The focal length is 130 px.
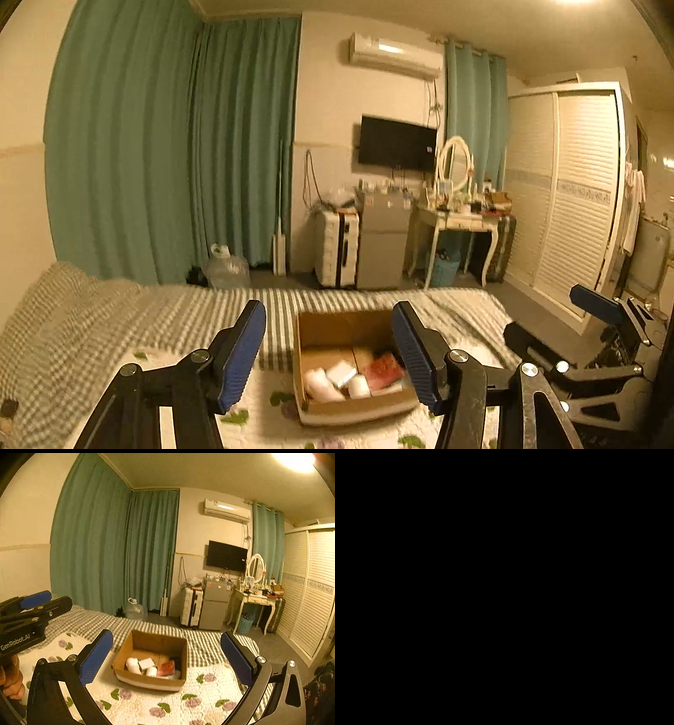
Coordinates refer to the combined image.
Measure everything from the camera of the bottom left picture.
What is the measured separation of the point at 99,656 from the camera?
76mm

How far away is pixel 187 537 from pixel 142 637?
6.483ft

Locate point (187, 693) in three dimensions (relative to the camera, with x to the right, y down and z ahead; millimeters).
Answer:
(68, 328, 325)

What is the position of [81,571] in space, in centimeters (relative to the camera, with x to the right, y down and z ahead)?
(-96.8, -23.9, 121.3)

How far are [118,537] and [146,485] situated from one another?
4.014 feet

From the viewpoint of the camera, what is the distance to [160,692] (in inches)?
13.03

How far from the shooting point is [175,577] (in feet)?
7.305

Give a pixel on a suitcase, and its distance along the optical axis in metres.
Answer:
[191,607], 1.855 metres

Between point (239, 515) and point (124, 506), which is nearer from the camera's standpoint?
point (239, 515)

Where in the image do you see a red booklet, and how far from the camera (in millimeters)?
[166, 668], 391 millimeters

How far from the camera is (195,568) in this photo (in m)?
2.121

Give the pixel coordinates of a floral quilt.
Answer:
(159, 706)

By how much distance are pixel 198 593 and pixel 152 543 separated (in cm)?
120.4

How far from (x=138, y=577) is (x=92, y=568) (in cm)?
104.1

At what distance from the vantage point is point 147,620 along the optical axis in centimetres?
217.3

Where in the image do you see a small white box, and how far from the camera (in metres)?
[146,663], 0.416 metres

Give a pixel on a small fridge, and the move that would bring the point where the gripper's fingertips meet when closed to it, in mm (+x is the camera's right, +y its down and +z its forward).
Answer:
(215, 605), offset (725, 151, 1706)

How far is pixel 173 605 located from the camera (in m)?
2.352

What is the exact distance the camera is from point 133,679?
1.017 feet

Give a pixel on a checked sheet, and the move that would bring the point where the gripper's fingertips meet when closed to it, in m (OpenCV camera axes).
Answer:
(100,620), offset (-0.373, 0.116, 0.513)

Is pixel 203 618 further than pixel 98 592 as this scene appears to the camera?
Yes

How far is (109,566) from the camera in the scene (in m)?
1.771

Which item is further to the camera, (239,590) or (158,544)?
(158,544)
